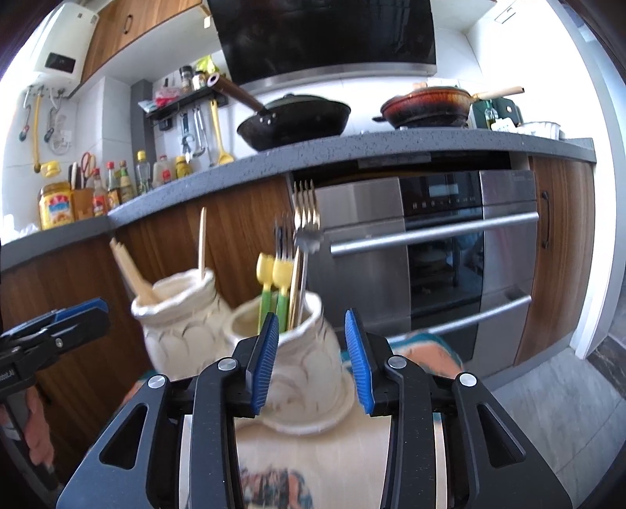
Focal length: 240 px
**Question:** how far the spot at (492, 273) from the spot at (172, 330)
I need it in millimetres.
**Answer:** Roughly 608 millimetres.

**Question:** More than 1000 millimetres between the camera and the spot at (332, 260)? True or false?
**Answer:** False.

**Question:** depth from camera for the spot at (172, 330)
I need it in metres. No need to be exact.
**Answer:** Roughly 0.15 metres.

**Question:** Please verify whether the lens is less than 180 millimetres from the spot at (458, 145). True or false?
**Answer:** False.

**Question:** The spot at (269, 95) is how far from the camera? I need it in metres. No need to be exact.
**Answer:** Roughly 0.87 metres.

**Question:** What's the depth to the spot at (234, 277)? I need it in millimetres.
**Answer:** Roughly 479 millimetres.

